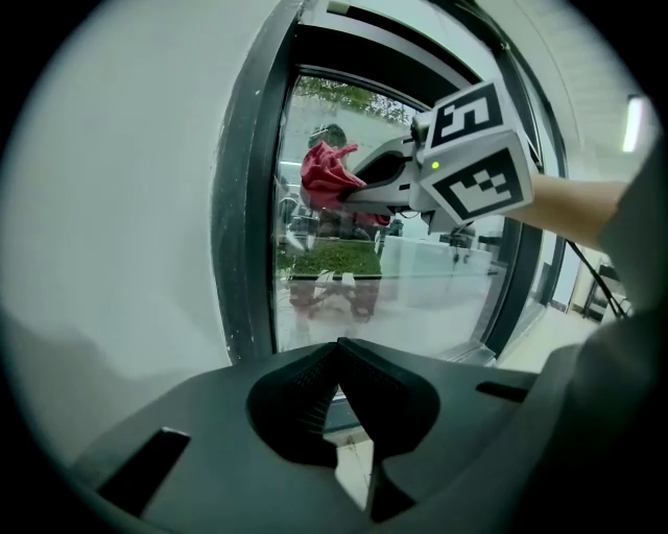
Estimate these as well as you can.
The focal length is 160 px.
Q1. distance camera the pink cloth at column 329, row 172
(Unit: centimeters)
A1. 16.4

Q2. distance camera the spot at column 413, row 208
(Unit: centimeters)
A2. 12.5

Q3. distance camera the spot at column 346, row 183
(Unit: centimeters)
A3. 17.2

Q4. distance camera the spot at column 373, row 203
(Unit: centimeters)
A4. 16.1

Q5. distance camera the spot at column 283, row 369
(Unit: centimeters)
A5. 6.5

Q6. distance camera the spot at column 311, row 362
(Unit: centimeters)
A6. 7.5

